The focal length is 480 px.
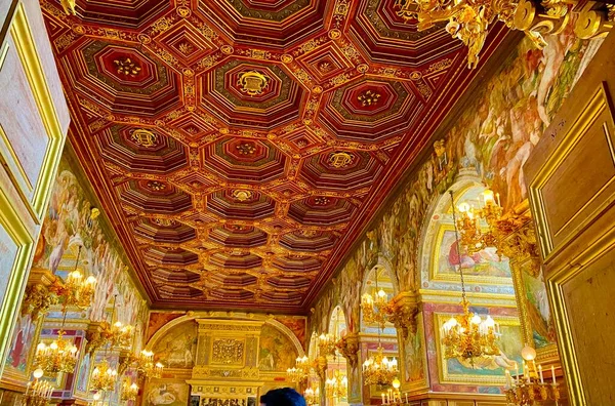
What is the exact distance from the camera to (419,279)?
9227mm

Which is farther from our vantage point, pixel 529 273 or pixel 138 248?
pixel 138 248

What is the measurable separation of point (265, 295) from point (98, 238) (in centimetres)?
1032

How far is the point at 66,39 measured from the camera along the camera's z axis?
23.5 feet

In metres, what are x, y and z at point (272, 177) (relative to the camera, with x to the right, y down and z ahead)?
(-0.85, -0.60, 11.45)

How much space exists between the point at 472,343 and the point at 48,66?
21.4 ft

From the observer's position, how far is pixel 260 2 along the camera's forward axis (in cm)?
678

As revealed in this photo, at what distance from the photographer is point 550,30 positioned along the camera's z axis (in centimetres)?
254

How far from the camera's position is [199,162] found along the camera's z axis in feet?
35.5

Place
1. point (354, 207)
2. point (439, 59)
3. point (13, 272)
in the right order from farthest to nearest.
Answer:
point (354, 207), point (439, 59), point (13, 272)

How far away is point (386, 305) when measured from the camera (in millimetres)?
9797

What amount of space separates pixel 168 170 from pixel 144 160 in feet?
1.92

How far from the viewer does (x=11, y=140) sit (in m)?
2.32

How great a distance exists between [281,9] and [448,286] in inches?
232

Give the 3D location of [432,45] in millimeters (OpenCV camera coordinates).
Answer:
(1911, -2415, 7332)

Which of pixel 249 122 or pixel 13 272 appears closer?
pixel 13 272

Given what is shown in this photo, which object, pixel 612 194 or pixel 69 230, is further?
pixel 69 230

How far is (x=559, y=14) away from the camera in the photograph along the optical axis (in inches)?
95.0

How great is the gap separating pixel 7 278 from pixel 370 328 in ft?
38.3

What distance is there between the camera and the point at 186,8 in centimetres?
670

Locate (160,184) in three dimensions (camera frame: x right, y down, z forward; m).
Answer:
(-3.76, -0.48, 12.20)

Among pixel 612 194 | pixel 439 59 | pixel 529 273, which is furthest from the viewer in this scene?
pixel 439 59

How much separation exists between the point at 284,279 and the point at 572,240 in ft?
57.4
